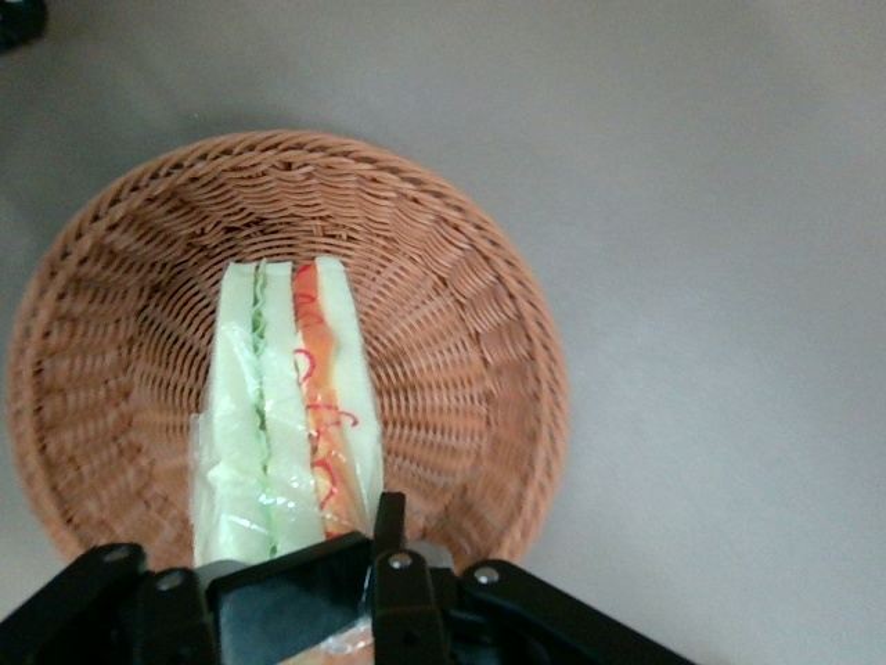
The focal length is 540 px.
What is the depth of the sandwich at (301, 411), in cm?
15.6
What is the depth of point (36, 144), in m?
0.312
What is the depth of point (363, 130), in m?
0.314
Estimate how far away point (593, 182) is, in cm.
32.1
